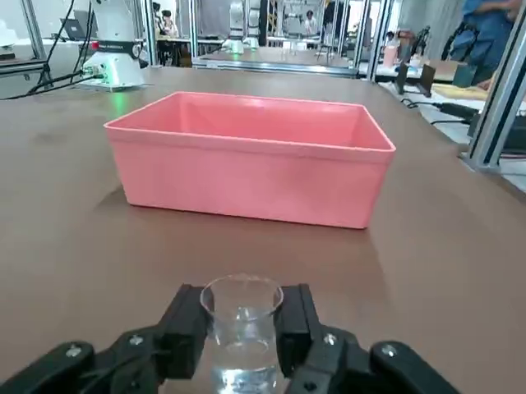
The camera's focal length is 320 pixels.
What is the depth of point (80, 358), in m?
0.09
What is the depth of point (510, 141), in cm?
67.1
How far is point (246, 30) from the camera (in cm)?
291.5
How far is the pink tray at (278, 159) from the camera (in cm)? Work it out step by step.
Physical size ≈ 30.1 cm
Edge pixels: (111, 142), (386, 169)
Apparent size = √((386 - 111)² + (169 - 142)²) = 276 px
Depth = focal length · physical size / apparent size = 320 · 30.1 / 276 = 34.9 cm
